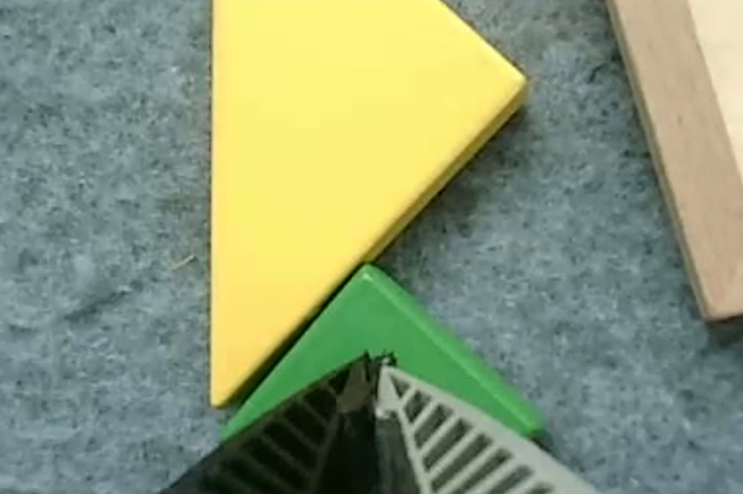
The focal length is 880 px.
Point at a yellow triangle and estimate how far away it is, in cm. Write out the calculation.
Location: (319, 100)
Opposite edges: (212, 106), (517, 109)
Size in the image = √((517 − 212)² + (109 − 106)²) = 305 px
Real size ≈ 4.9 cm
Depth = focal length × real size / size in the image = 880 × 4.9 / 305 = 14.1 cm
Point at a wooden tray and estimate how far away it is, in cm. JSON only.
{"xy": [679, 118], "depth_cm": 12.8}
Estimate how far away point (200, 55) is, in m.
0.152
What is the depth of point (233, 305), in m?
0.141
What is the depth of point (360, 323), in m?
0.134
